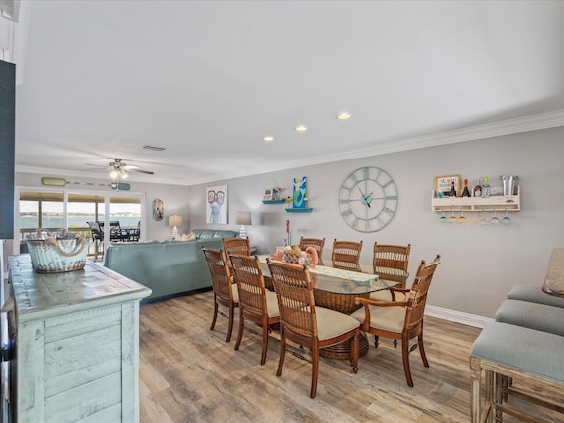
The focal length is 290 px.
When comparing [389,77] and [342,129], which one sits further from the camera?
[342,129]

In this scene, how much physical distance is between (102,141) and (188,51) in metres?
2.98

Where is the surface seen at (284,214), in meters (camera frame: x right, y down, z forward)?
(0.07, 0.06, 5.86)

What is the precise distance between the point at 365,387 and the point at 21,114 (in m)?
4.13

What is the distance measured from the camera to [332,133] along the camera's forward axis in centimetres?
370

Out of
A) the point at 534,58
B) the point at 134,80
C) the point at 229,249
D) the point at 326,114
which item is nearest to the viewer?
the point at 534,58

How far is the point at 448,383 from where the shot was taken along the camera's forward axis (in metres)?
2.27

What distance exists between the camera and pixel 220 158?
17.7ft

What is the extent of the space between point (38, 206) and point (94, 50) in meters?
6.57

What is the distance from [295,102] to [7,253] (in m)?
6.88

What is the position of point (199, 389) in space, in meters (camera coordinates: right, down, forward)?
(-0.63, 1.38, 2.28)

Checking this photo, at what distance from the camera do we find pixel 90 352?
104 centimetres

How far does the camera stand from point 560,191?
2.91m

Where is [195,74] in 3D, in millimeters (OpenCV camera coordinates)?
(-639, -1018, 2194)

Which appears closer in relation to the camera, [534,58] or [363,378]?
[534,58]

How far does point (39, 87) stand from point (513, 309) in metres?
3.98

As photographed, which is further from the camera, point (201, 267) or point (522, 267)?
point (201, 267)

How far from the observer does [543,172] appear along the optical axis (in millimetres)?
2994

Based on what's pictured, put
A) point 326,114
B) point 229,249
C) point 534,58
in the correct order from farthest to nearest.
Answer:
point 229,249 > point 326,114 > point 534,58

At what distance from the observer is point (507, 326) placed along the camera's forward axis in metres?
1.64

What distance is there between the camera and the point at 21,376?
0.90 metres

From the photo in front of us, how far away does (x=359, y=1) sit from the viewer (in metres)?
1.42

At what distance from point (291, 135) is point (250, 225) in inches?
122
